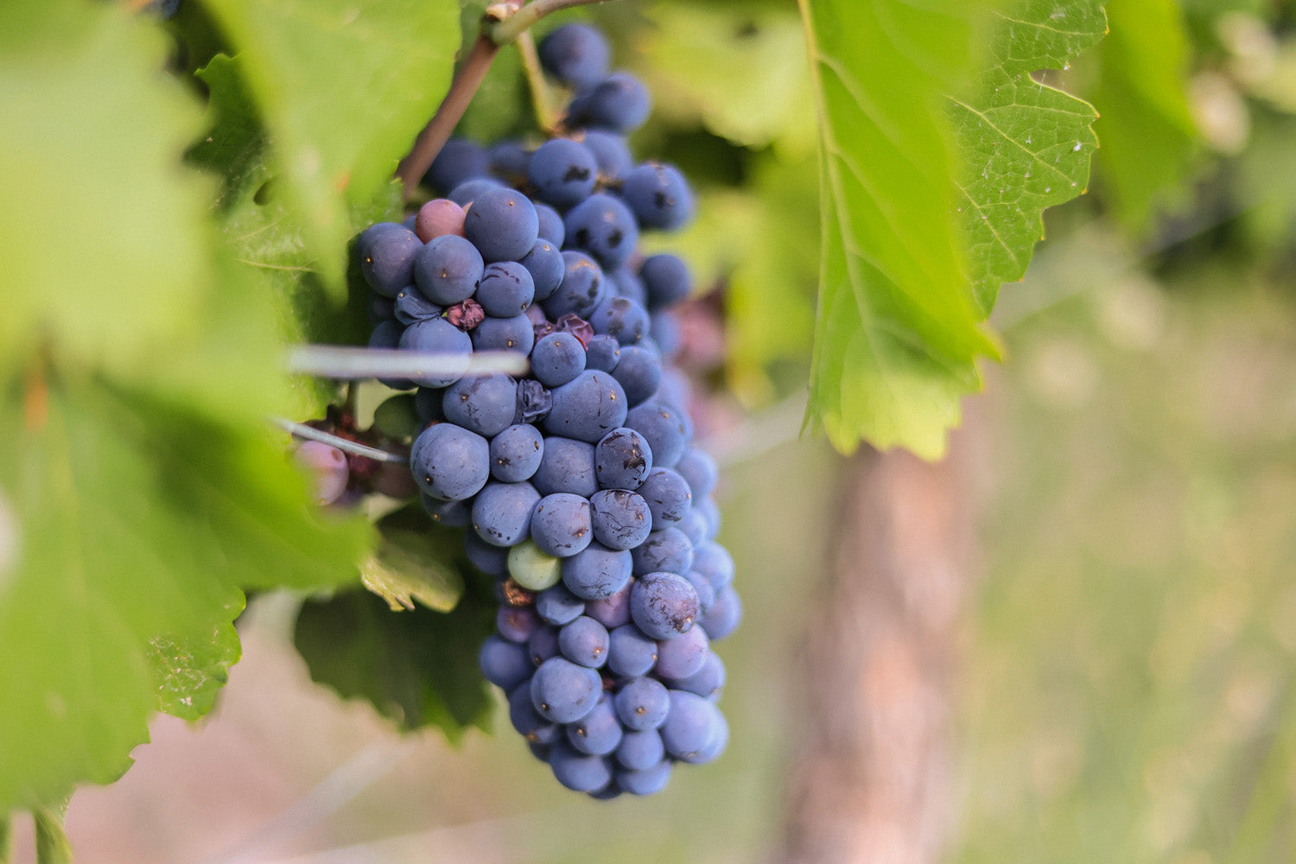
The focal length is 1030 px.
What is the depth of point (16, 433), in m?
0.14
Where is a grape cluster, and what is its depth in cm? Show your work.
Position in the image: (569, 429)
Endpoints: (543, 41), (632, 791)
Apparent size = √((632 - 543)² + (791 - 41)²) = 755 px
Real size ≈ 14.2 cm
Depth = focal length · real size / apparent size = 1030 · 14.2 / 755 = 19.4 cm
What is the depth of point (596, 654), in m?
0.19
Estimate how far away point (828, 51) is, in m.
0.19
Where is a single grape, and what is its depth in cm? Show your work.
Position in the image: (587, 407)
Endpoints: (544, 428), (624, 390)
Apparent size = √((624 - 544)² + (428 - 390)²) = 89 px
Real size ≈ 1.6 cm
Depth = focal length · real size / apparent size = 1030 · 1.6 / 89 = 18.5 cm
